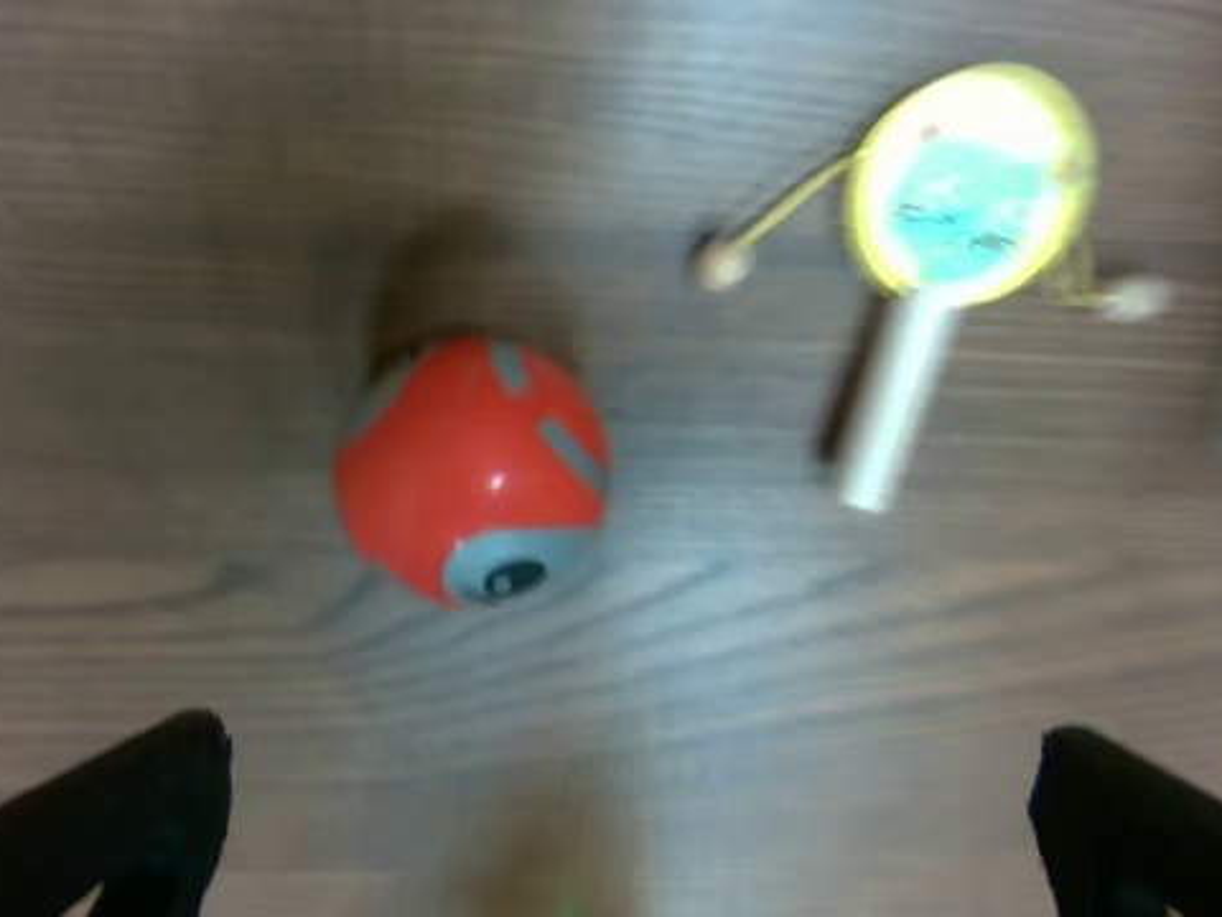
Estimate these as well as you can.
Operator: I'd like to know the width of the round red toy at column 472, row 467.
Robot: About 5.2 cm, judging by the image.
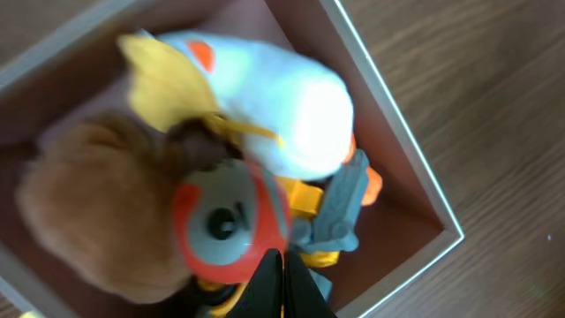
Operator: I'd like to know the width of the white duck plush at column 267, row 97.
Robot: About 5.6 cm, judging by the image.
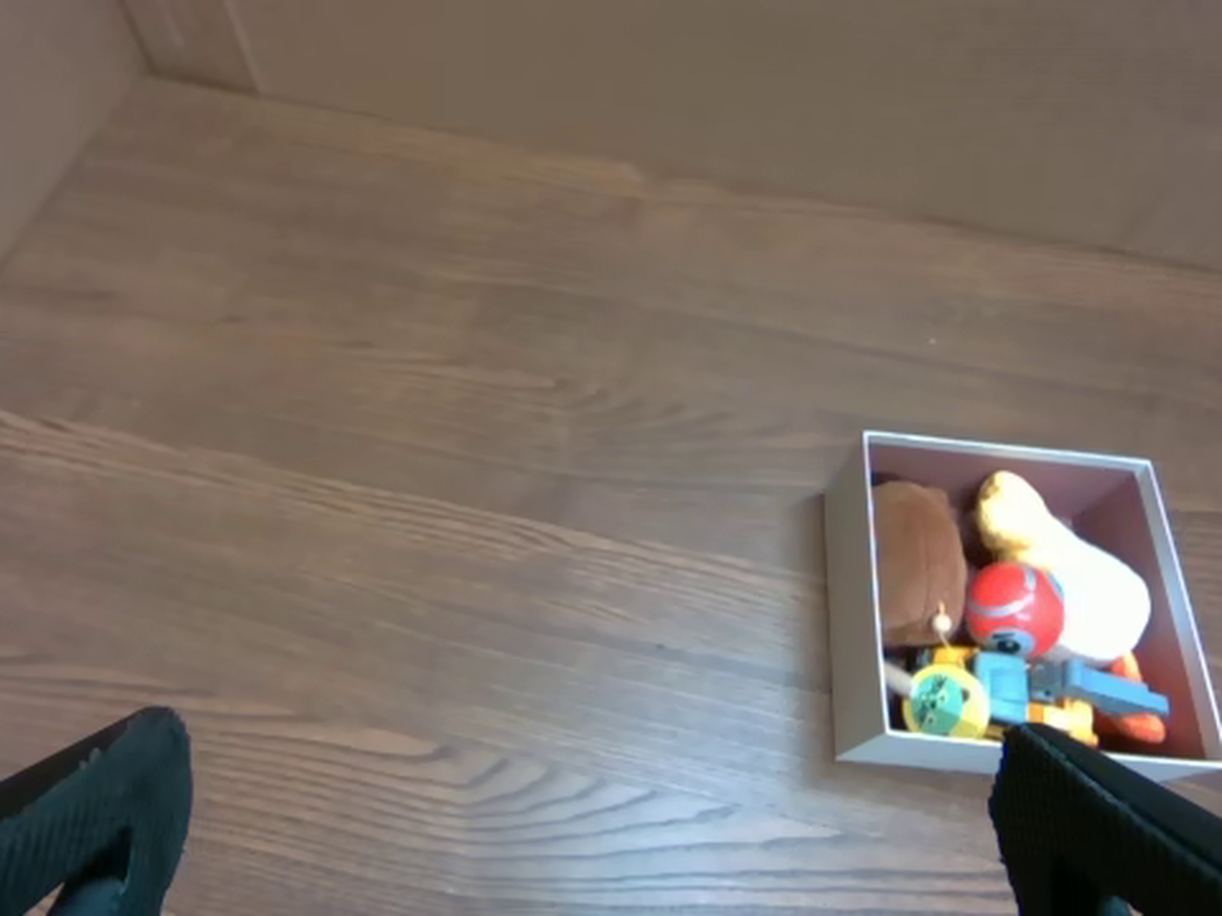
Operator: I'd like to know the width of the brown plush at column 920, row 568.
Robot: About 5.3 cm, judging by the image.
